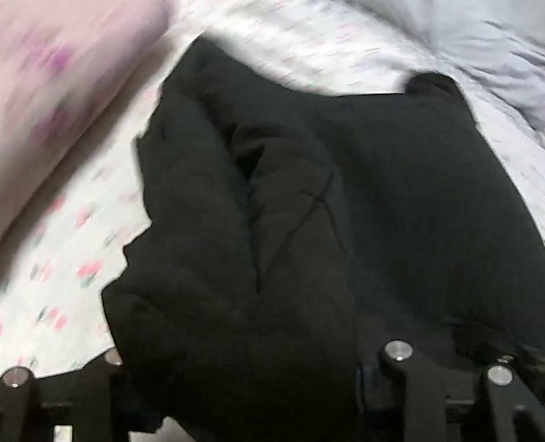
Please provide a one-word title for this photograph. Fabric
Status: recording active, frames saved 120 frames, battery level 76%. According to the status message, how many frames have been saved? 120 frames
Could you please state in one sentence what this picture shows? A piece of black fabric is seen near black gripper parts, above a white sheet with a pink floral print, with pink and pale bluish-grey fabric items in the upper corners.
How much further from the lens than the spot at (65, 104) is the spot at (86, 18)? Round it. 3 cm
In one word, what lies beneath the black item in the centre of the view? Sheet
